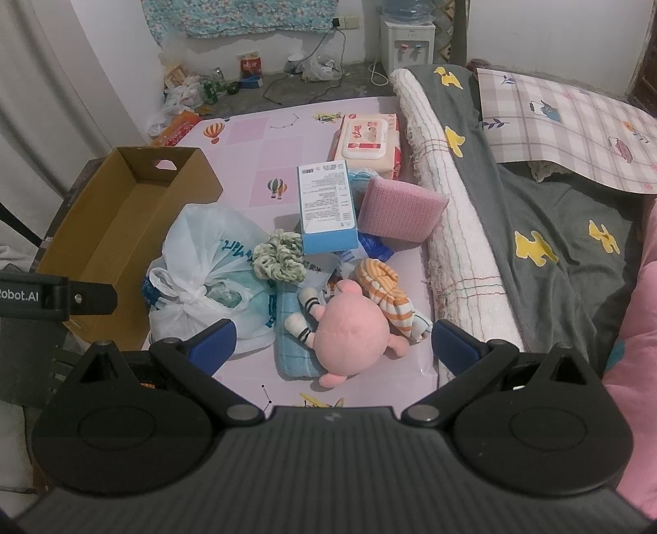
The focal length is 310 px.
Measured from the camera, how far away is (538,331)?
0.33 meters

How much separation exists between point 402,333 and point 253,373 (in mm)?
205

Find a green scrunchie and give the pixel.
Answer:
[279, 254]

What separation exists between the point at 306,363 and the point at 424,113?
0.46 meters

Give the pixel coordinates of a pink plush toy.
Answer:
[349,332]

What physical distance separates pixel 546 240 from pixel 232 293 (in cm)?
46.9

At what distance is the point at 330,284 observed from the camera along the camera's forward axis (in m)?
0.41

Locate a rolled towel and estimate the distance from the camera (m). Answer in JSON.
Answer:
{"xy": [447, 213], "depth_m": 0.402}

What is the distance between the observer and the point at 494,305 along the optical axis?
13.92 inches

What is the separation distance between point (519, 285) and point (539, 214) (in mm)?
138

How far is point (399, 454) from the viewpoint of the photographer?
4.6 cm

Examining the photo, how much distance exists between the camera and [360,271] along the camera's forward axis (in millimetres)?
400

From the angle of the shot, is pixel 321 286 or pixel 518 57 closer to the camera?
pixel 321 286

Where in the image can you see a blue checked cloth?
[293, 349]

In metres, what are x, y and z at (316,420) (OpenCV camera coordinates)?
(-0.003, 0.033, 0.056)

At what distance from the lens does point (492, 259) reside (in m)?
0.38

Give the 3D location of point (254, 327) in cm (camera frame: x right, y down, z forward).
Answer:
(-10.0, 8.8, 37.5)

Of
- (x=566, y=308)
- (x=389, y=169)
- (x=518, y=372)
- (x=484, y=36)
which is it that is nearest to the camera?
(x=518, y=372)

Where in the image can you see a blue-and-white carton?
(326, 205)

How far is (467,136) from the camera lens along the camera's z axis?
47.5cm

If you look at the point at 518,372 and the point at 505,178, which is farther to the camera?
the point at 505,178

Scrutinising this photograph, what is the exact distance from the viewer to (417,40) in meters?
1.28

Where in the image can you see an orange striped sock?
(386, 295)
